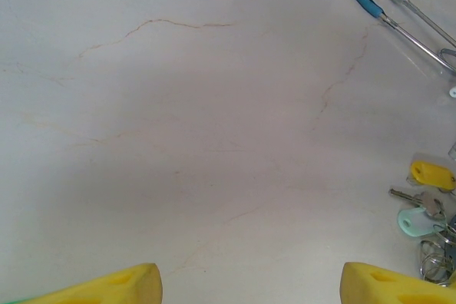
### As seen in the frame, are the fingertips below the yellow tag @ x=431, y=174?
yes

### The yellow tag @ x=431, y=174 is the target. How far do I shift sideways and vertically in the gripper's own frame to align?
right 15.8 centimetres / down 4.8 centimetres

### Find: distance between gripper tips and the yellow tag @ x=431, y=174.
23.3 centimetres

